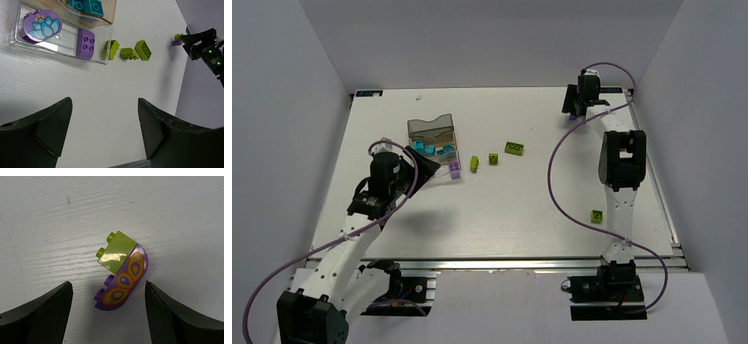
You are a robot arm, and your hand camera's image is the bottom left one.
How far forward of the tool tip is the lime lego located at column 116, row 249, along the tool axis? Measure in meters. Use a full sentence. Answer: The gripper's remaining advance to be level with the lime lego located at column 116, row 249 is 0.025 meters.
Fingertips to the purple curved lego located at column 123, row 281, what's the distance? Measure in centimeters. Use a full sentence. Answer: The purple curved lego located at column 123, row 281 is located 1.3 centimeters from the end effector's fingertips.
